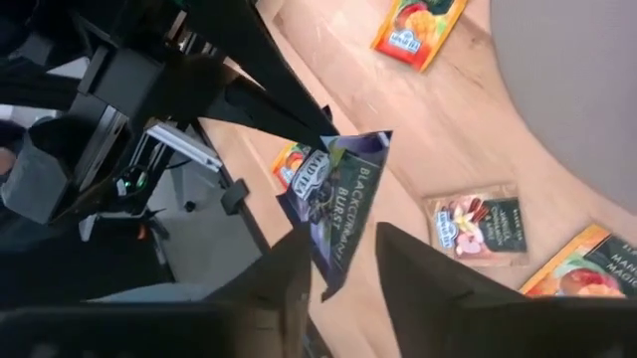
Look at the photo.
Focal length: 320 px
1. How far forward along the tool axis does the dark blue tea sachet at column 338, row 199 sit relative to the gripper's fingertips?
19 millimeters.
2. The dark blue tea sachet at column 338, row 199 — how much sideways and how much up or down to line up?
1 millimeter to the left; 5 millimeters up.
